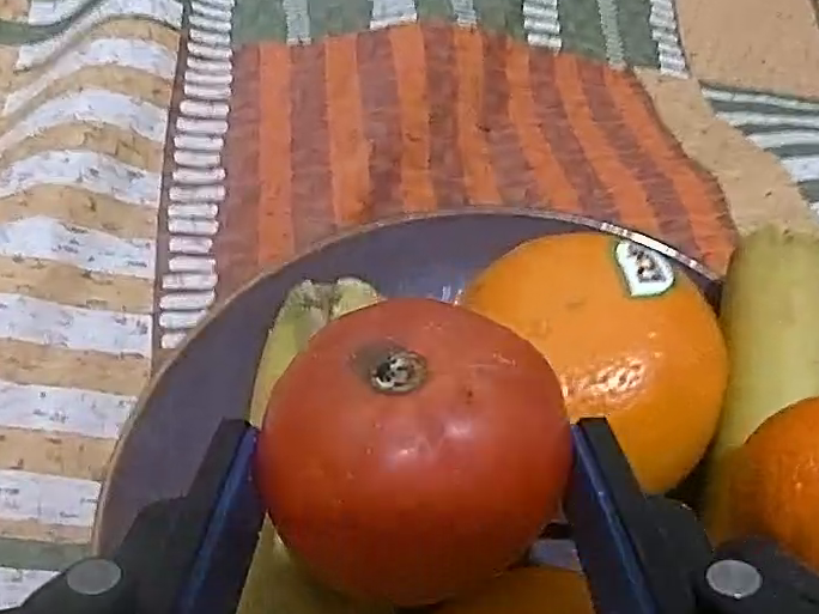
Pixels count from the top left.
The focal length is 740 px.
Say which is more distant from the camera: the red tomato or the striped patchwork blanket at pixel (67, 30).
striped patchwork blanket

Find the distance between the striped patchwork blanket at pixel (67, 30) and the red tomato at pixel (413, 447). Measure in cm. Leave out the unit.
22.7

Before the grasp: does the red tomato fit within a 10 cm grip aperture?
Yes

